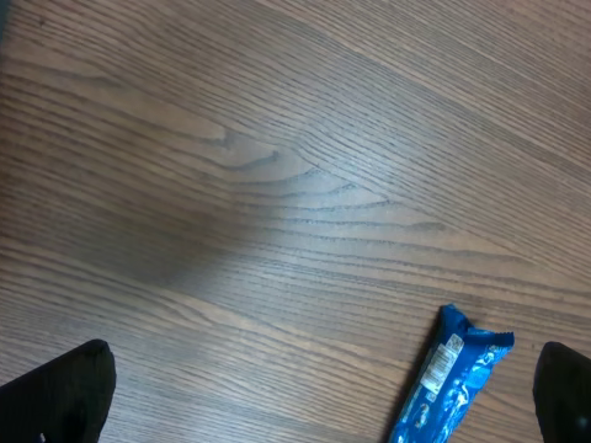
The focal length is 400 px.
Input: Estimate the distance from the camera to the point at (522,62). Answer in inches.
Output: 12.3 inches
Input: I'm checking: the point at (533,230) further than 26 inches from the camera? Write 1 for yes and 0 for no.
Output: 0
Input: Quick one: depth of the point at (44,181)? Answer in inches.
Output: 10.8 inches
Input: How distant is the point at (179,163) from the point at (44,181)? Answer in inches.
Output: 3.4 inches
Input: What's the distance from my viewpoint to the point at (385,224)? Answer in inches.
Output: 12.3 inches
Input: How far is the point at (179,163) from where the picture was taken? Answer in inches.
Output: 11.2 inches
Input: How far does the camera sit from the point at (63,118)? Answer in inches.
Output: 10.6 inches
